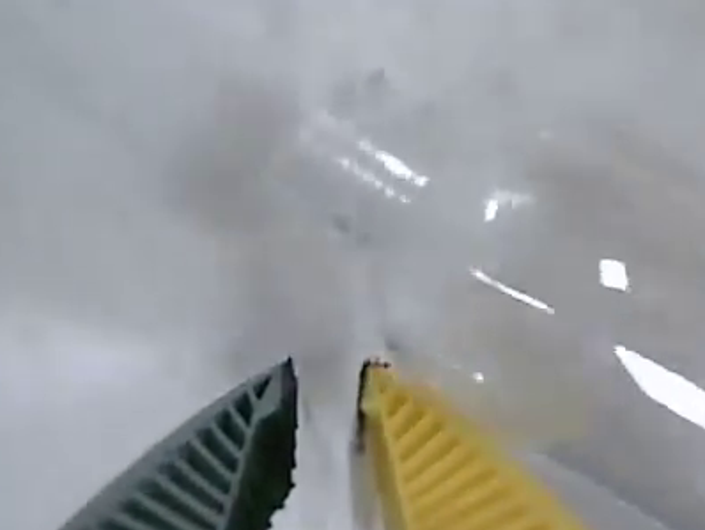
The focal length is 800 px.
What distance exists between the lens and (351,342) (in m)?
0.134

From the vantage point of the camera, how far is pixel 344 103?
0.116 m

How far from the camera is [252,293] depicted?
0.129 metres

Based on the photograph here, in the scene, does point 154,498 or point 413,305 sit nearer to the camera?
point 154,498

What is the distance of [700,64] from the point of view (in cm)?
11.4

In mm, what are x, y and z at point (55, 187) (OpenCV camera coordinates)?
(-45, -12, 121)

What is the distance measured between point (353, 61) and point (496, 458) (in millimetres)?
59

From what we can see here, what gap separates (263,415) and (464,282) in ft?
0.131

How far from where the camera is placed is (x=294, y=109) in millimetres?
116

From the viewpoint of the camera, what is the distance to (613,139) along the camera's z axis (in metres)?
0.119

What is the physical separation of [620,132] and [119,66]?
0.073 m

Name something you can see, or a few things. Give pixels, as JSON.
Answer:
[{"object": "clear bottle", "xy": [569, 319]}]

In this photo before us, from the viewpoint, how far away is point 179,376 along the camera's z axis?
0.135m

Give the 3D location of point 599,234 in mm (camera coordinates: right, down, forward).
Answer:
(39, -5, 128)

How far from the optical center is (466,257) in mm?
129
